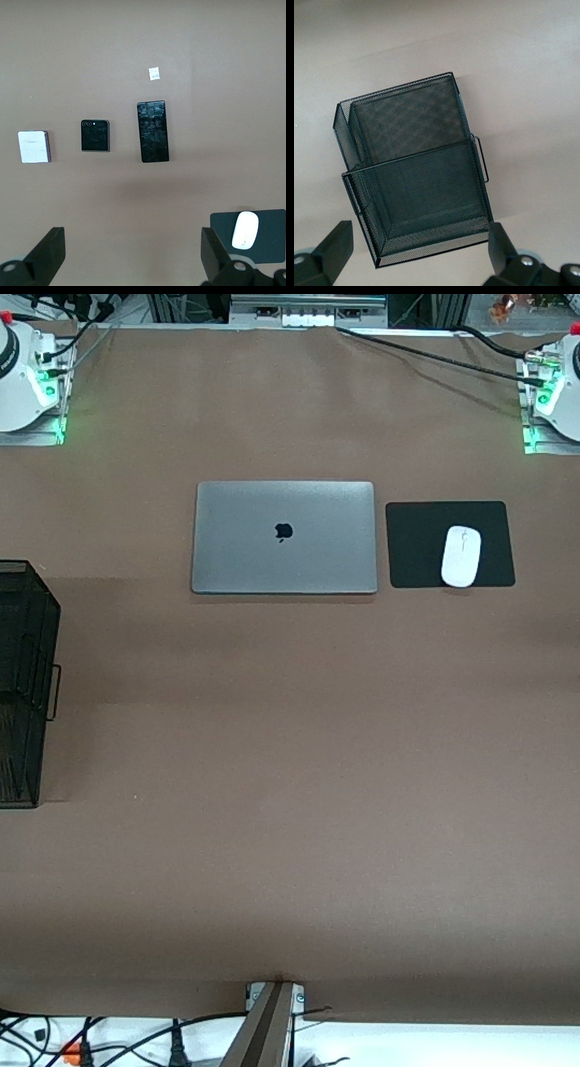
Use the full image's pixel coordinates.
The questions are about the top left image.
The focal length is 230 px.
Q1. Determine if the long black slab at (x=153, y=132) is positioned left of the end effector. (yes/no)
A1. no

Q2. How much further along its pointing direction must the tool tip go to reach the level of the long black slab at (x=153, y=132) in centimeters? A rough figure will do. Just the number.
A2. 44

